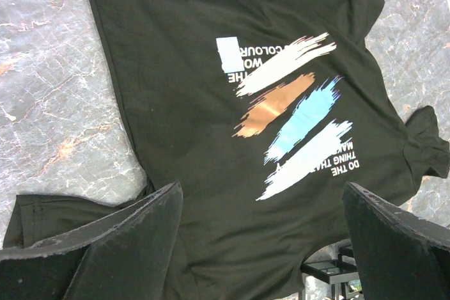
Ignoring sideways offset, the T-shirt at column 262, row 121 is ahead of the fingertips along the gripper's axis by 21.4 cm.
